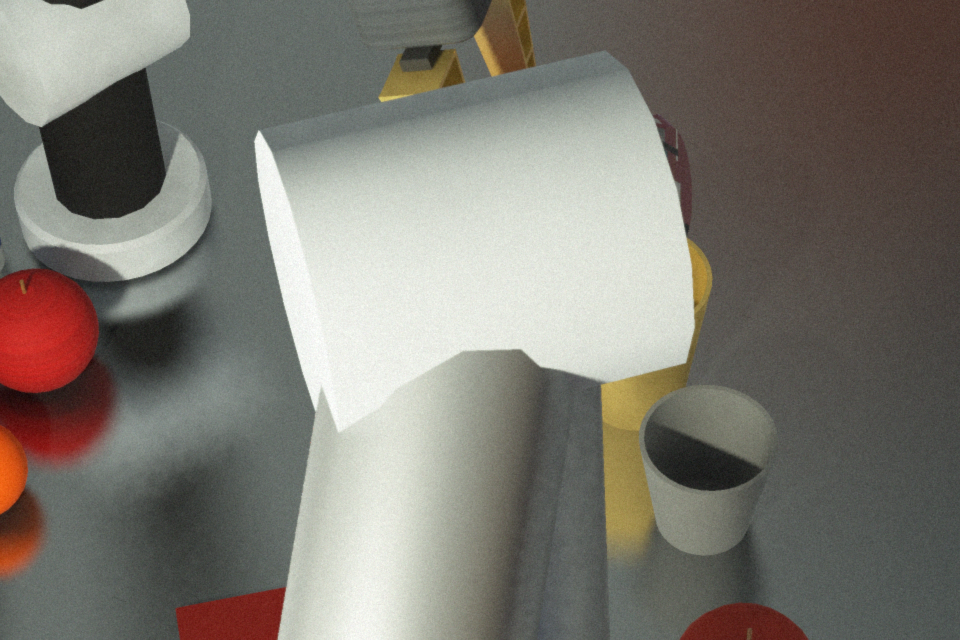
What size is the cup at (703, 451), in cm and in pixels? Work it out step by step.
Actual size ≈ 9.6 cm
Endpoints: (669, 541), (728, 388)
Apparent size = √((728 - 669)² + (541 - 388)²) = 164 px
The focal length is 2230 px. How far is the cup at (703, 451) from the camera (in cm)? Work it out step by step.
Depth = focal length · actual size / apparent size = 2230 · 9.6 / 164 = 130.5 cm
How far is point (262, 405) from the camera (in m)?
1.382
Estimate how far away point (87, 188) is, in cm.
142.0
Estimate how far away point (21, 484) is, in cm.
131.5
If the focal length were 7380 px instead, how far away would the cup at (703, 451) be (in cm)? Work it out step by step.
Depth = focal length · actual size / apparent size = 7380 · 9.6 / 164 = 432.0 cm
